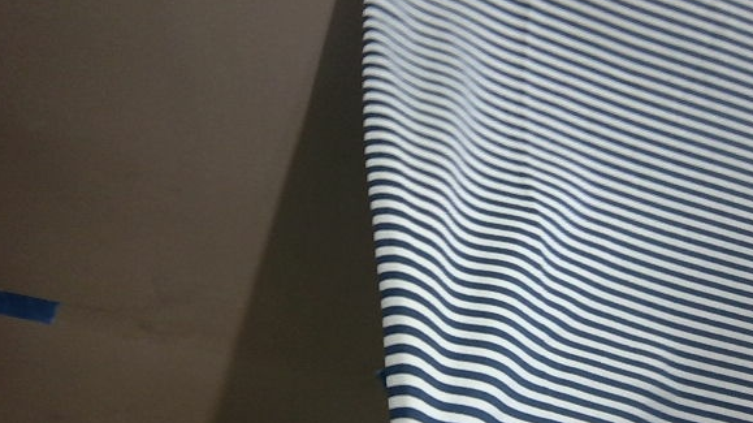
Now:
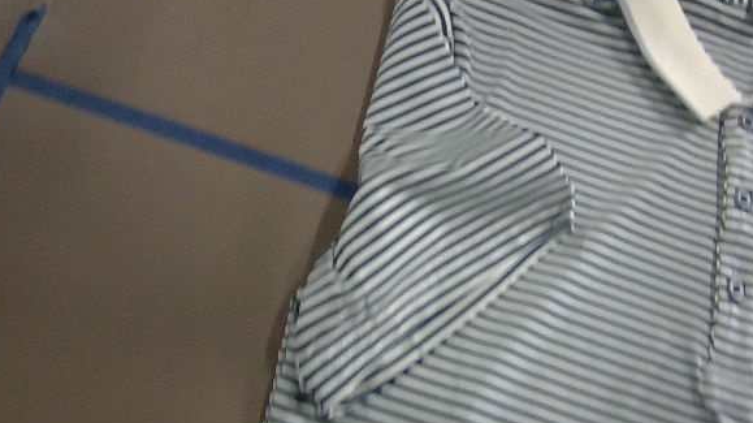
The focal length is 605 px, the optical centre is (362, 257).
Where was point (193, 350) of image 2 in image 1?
out of view
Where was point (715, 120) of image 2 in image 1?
out of view
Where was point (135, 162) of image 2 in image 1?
out of view
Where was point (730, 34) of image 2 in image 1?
out of view
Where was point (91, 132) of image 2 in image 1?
out of view
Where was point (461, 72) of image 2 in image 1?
out of view
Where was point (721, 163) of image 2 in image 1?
out of view
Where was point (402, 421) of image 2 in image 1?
out of view
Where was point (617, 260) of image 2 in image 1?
out of view
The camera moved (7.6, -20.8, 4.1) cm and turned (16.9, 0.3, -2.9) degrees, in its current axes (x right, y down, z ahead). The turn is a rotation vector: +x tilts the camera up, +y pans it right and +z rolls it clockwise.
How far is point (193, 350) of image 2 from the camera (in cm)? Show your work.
Same point in image 1: out of view, so can't triangulate
Estimated depth ≈ 28.3 cm
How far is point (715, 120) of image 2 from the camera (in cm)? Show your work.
Same point in image 1: out of view, so can't triangulate
Estimated depth ≈ 36.1 cm
